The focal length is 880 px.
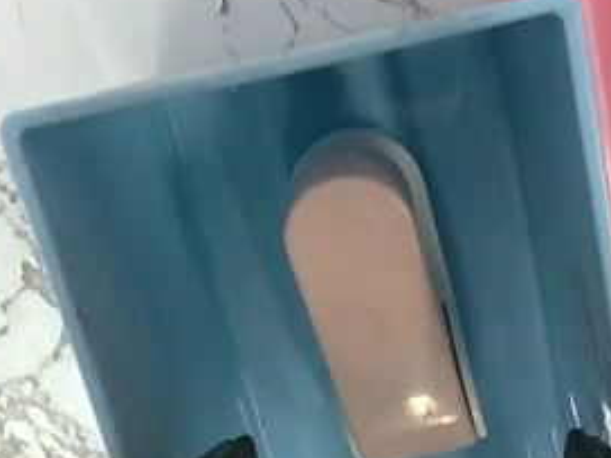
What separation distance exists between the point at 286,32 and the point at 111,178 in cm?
5.5

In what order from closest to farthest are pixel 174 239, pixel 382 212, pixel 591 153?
1. pixel 591 153
2. pixel 382 212
3. pixel 174 239

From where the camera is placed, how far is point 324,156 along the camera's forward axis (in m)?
0.155

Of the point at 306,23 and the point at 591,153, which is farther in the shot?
the point at 306,23

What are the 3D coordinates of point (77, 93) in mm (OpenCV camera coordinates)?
(-45, -26, 187)

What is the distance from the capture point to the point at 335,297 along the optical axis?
0.149m

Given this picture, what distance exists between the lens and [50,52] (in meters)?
0.186

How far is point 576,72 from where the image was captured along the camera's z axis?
10.9 centimetres

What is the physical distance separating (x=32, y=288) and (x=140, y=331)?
6.1cm

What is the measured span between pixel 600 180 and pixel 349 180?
0.143 ft

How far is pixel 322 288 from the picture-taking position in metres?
0.148

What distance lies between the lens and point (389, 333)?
0.496 ft

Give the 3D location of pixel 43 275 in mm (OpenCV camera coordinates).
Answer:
(-55, 10, 196)

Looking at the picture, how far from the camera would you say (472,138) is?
0.182 metres

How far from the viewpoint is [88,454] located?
20.4 cm

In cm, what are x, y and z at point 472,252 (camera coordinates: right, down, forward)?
(3.6, 0.5, 18.7)

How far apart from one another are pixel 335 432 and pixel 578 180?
9.6cm

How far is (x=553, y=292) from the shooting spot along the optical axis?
0.182 metres

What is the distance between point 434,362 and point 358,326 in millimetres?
16

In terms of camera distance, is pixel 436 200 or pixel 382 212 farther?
pixel 436 200

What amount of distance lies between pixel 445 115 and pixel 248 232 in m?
0.047

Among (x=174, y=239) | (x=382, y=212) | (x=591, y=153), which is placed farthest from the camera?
(x=174, y=239)
